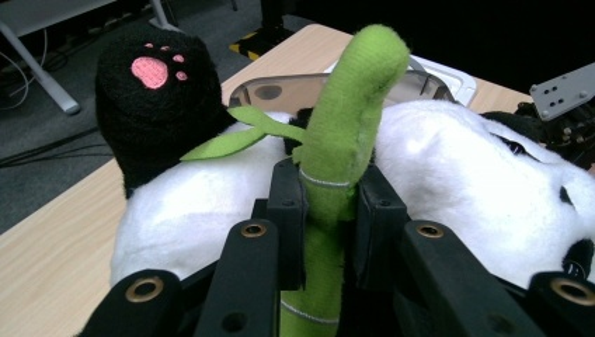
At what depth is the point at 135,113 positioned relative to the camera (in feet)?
0.302

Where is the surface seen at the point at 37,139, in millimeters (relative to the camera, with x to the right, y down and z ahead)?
(-1205, -134, 1398)

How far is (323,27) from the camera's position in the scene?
68.1cm

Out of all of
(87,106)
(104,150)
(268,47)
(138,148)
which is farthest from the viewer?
(268,47)

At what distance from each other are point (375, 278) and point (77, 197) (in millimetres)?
468

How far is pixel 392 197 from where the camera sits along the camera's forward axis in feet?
0.264

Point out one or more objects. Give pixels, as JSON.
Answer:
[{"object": "green bamboo stalk", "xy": [344, 120]}]

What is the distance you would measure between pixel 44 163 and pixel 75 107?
0.335 meters

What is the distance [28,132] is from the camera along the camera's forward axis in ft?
4.692

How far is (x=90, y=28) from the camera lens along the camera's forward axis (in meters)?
1.932

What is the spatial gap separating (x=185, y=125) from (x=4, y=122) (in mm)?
1969

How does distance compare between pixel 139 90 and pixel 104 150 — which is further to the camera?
pixel 104 150

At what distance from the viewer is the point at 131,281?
5.9cm

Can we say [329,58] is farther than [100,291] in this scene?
Yes

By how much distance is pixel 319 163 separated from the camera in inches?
3.33

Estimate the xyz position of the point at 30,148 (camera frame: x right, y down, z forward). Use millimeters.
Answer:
(-1208, -93, 1365)

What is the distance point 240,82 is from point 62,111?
144.1cm

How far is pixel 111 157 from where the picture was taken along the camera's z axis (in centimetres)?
131.4
